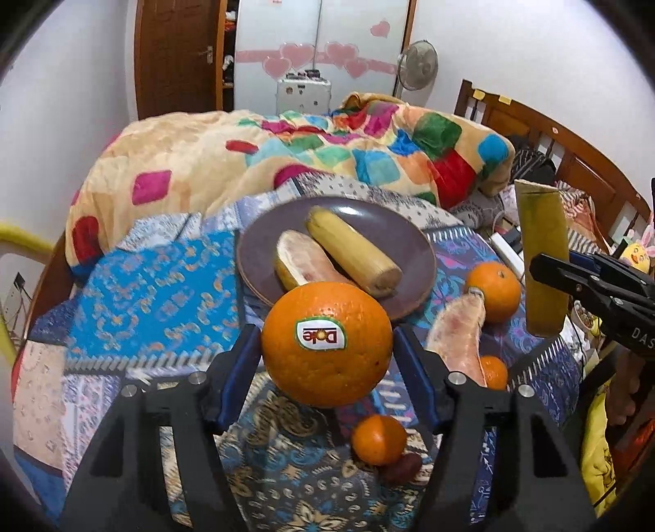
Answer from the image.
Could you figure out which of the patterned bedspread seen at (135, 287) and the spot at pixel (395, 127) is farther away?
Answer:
The spot at pixel (395, 127), I'd say.
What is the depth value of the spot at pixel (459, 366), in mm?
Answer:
Close to 143 mm.
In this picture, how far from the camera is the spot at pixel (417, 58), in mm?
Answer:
Looks like 1208 mm.
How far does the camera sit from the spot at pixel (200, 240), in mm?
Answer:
It's roughly 257 mm from the lens.
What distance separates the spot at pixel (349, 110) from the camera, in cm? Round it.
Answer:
Close to 100 cm.
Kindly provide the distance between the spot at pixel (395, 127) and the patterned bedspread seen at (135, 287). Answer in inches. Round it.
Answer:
It's about 32 in.
